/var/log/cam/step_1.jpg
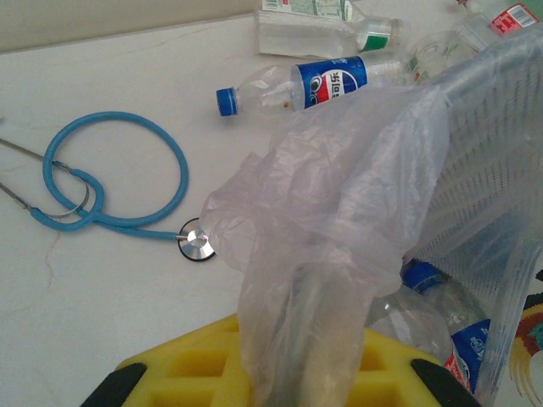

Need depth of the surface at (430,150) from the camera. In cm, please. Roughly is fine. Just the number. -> 9
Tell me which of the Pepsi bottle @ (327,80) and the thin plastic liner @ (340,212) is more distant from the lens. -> Pepsi bottle
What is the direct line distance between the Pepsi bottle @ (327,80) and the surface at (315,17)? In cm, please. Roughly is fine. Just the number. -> 10
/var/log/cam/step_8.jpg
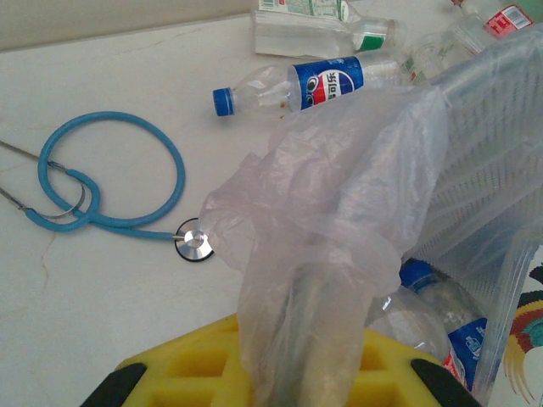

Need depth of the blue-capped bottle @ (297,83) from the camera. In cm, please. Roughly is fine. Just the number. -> 37
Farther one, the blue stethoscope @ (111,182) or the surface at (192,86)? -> surface at (192,86)
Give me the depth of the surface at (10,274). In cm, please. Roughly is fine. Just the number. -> 32
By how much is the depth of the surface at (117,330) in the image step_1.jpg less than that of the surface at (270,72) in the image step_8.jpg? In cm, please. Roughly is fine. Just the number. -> 6
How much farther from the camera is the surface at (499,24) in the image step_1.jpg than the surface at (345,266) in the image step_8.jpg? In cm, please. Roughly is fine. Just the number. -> 36
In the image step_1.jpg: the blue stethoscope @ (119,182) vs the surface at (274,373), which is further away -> blue stethoscope @ (119,182)
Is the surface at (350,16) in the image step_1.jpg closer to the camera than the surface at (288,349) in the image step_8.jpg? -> no
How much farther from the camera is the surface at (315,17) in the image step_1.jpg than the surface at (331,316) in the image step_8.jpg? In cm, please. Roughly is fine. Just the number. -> 34
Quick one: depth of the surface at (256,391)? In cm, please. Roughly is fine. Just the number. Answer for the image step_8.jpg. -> 6
